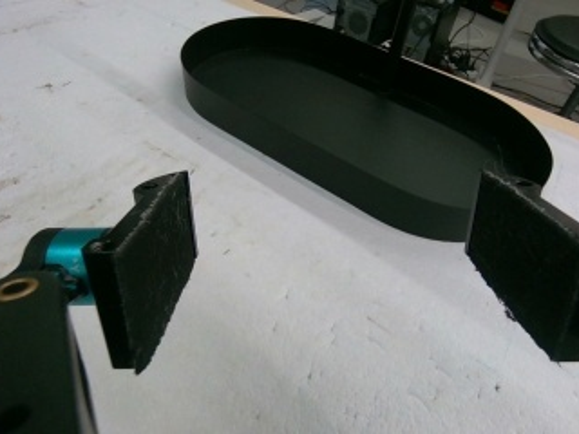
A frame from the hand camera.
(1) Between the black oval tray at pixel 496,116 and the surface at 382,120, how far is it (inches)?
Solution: Estimated: 3.5 inches.
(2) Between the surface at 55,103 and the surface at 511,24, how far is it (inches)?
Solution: Estimated: 67.2 inches.
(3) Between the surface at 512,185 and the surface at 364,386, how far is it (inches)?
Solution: Estimated: 4.7 inches.
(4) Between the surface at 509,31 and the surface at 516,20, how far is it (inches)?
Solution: Estimated: 1.6 inches.
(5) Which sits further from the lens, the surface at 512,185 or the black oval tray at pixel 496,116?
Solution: That would be the black oval tray at pixel 496,116.
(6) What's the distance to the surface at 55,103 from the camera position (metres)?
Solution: I'd estimate 0.302 metres.
